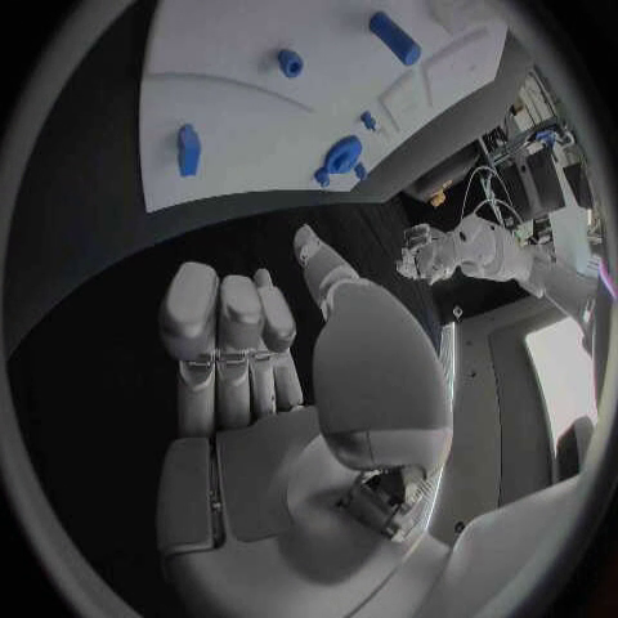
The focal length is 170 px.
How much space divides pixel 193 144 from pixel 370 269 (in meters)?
1.266

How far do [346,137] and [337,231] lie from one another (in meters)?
0.919

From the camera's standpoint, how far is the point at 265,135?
0.134 meters

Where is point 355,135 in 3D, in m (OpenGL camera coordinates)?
(0.071, 0.190, -0.190)

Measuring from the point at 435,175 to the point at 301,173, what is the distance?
4.386 ft

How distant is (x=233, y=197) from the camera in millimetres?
203

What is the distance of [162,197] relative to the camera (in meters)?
0.121

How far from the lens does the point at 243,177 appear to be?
0.170m

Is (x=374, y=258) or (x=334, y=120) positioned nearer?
(x=334, y=120)

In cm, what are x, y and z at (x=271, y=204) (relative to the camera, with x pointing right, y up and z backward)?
(-5.5, 14.0, -26.9)

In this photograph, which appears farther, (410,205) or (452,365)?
(410,205)

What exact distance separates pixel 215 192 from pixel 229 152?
47 mm

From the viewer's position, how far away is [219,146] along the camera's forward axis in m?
0.117

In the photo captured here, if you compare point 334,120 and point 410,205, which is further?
point 410,205

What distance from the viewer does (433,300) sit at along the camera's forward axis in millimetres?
2185

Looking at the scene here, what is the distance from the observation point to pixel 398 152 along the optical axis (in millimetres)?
292

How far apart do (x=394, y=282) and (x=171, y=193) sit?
5.307 ft

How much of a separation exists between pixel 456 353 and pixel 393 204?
1.793 m

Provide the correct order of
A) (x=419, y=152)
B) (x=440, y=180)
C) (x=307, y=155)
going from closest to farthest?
(x=307, y=155) → (x=419, y=152) → (x=440, y=180)

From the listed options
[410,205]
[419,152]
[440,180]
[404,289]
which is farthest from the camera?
[410,205]

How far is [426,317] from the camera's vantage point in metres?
1.832

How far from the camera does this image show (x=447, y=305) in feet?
7.077

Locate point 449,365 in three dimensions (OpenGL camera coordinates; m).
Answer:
(1.803, -0.561, -1.666)
